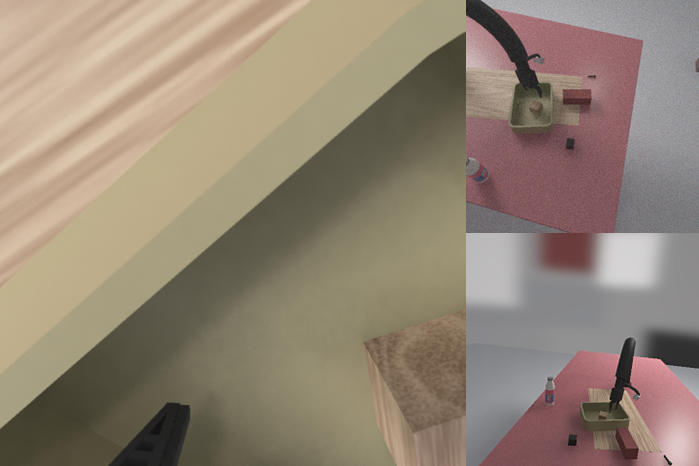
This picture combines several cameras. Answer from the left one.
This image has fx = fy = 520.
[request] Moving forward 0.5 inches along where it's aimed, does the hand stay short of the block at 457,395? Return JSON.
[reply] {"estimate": true}
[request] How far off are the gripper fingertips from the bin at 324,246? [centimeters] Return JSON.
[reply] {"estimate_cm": 5.1}
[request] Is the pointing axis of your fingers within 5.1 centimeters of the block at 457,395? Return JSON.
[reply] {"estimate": true}
